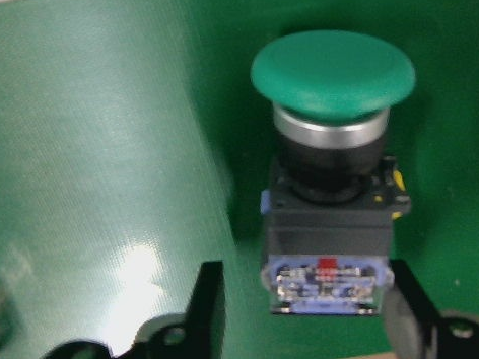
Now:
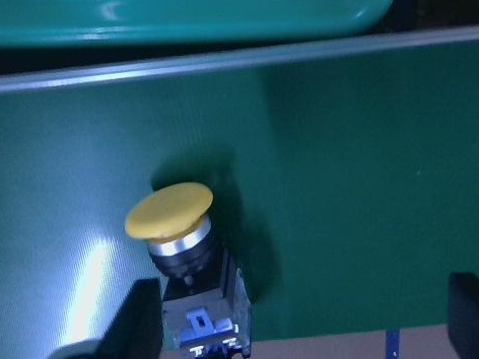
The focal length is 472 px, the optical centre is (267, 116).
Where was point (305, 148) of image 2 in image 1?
hidden
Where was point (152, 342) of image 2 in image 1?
on the gripper
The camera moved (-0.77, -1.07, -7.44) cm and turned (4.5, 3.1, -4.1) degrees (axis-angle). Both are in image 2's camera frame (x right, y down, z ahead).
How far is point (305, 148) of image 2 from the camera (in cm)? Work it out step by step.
Same point in image 1: hidden, so can't triangulate
Depth ≈ 21.0 cm
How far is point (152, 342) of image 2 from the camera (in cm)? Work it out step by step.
Same point in image 1: it moves with the camera, so can't triangulate
Depth ≈ 13.5 cm
